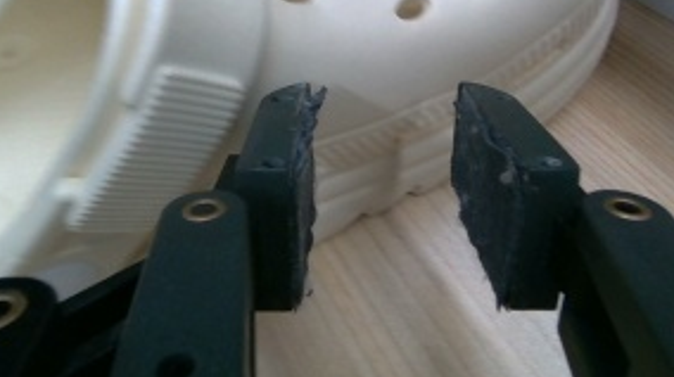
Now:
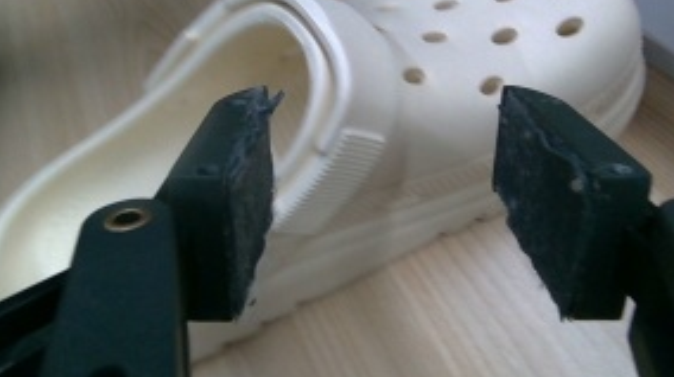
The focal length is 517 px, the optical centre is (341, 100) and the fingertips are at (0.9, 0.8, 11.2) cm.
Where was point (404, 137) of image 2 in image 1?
[279, 79]
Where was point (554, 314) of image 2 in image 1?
[492, 304]
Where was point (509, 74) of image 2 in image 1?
out of view
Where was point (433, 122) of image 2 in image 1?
[324, 57]
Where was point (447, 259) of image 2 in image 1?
[371, 247]
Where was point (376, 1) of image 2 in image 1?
out of view
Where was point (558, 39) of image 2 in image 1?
out of view
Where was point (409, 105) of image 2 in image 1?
[285, 33]
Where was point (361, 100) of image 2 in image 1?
[191, 22]
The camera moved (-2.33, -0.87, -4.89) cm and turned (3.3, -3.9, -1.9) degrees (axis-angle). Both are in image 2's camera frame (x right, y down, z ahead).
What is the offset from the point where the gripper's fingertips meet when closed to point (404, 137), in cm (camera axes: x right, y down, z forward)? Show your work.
Match in image 1: (279, 79)
Lens distortion: small
With the camera's turn undone = (279, 79) rotated by (-3.3, 3.9, 1.9) degrees = (315, 107)
Parallax in x = 315 - 404 = -89 px
Pixels from centre = 315 - 341 = -26 px
Depth = (focal length · move right - pixels from centre · move ahead) / parallax = (517 · (-2.33) - (-26) · (-4.89)) / (-89) = (-1204.61 - 127.14) / (-89) = -1331.75 / (-89) = 15.0 cm
Right of the camera = (x - centre x) · depth / focal length = (404 - 341) · 15.0 / 517 = 1.8 cm
Down from the camera = (y - centre y) · depth / focal length = (137 - 100) · 15.0 / 517 = 1.1 cm
From the fingertips = (right, down, depth) - fingertips = (1.8, 1.1, 15.0) - (0.9, 0.8, 11.2) = (0.9, 0.3, 3.8) cm
Would the fingertips close on that exact spot? no
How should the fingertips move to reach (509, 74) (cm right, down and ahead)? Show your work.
Match in image 1: out of view, so can't triangulate
Estimated depth ≈ 16.6 cm
Right of the camera = (x - centre x) · depth / focal length = (509 - 341) · 16.6 / 517 = 5.4 cm
Down from the camera = (y - centre y) · depth / focal length = (74 - 100) · 16.6 / 517 = -0.8 cm
From the fingertips = (right, down, depth) - fingertips = (5.4, -0.8, 16.6) - (0.9, 0.8, 11.2) = (4.5, -1.6, 5.4) cm
Would the fingertips close on that exact spot? no
